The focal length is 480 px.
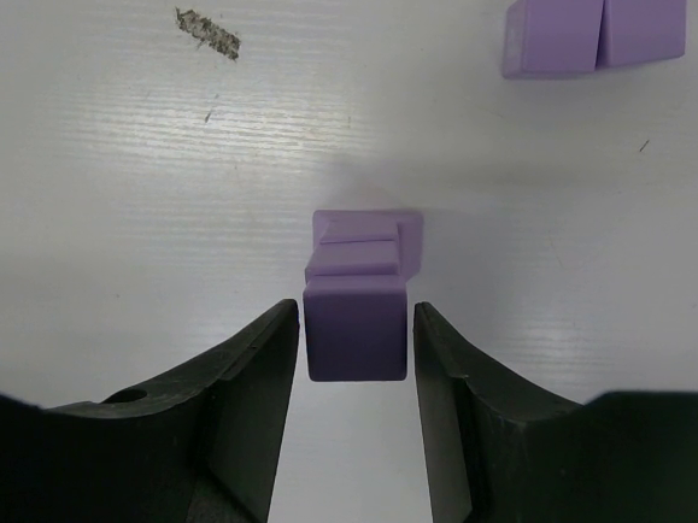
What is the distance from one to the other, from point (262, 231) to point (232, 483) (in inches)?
6.32

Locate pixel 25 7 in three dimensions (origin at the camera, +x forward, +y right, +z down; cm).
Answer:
(21.3, -14.3, -11.3)

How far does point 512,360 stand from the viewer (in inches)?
9.66

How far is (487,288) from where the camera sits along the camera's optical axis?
23.5 centimetres

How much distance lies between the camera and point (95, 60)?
217 mm

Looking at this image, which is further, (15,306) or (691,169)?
(15,306)

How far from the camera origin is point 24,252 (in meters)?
0.245

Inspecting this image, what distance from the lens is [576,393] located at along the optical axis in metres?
0.248

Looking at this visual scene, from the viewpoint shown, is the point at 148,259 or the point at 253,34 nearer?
the point at 253,34

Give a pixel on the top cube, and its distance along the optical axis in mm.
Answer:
(356, 329), 138 mm

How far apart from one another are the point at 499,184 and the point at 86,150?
0.648 feet

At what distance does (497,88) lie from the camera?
0.209 metres

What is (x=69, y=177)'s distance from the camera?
0.233 meters

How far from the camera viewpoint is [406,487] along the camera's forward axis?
271 mm

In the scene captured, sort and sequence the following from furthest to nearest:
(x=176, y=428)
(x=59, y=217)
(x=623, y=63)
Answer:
1. (x=59, y=217)
2. (x=623, y=63)
3. (x=176, y=428)

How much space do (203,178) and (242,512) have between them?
0.559 feet

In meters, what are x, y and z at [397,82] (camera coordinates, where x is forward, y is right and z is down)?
(0.211, 0.022, -0.081)

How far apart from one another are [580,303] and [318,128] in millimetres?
156
